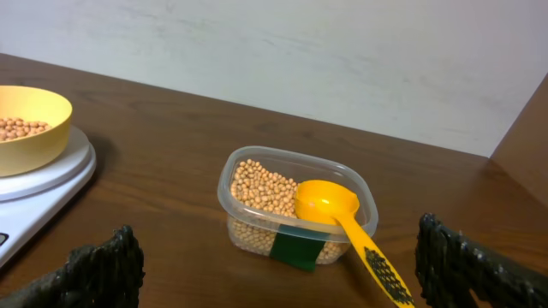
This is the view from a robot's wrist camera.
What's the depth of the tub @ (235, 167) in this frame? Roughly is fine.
About 30 cm
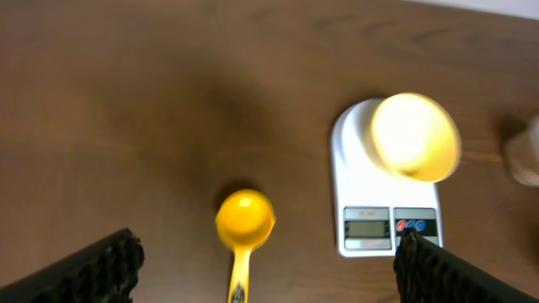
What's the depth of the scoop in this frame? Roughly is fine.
About 33 cm
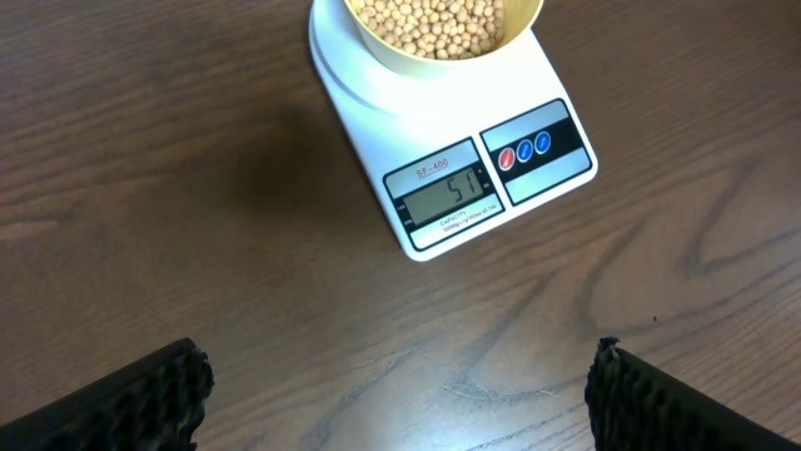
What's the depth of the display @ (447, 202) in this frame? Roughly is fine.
About 27 cm
